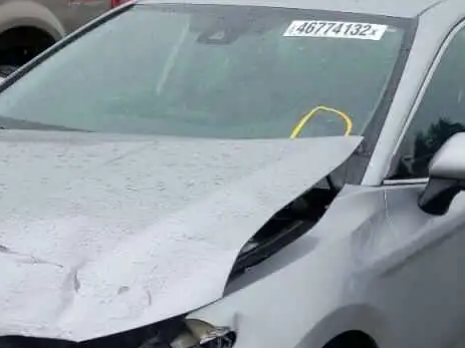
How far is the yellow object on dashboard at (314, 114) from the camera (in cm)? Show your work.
Opposite edges: (291, 129), (353, 126)
Physical span ≈ 19.6 cm
Apparent span = √((353 − 291)² + (129 − 126)²) = 62 px
Focal length ≈ 1070 px
Depth = focal length × physical span ÷ apparent span = 1070 × 19.6 ÷ 62 = 338.3 cm
